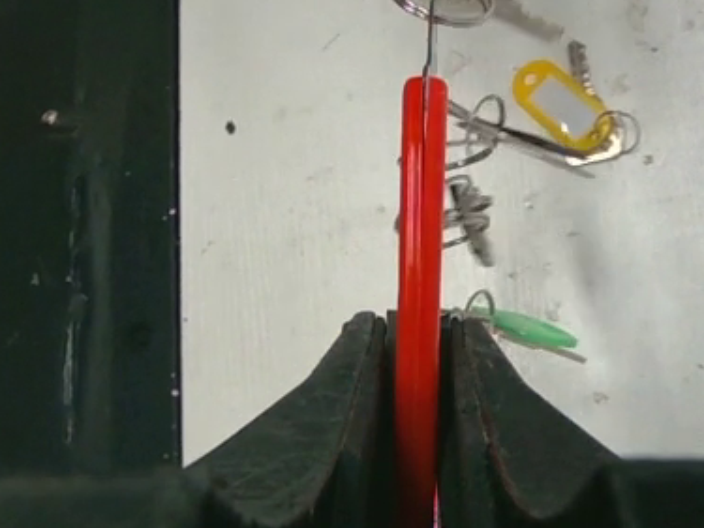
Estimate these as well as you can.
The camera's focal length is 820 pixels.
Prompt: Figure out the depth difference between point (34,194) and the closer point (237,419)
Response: Just about 7.2 cm.

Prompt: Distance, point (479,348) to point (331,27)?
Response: Estimated: 29.0 cm.

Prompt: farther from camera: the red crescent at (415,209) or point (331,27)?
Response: The more distant is point (331,27).

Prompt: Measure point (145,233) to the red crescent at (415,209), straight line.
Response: 32.1 cm

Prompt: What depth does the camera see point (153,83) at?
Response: Roughly 42.5 cm from the viewpoint.

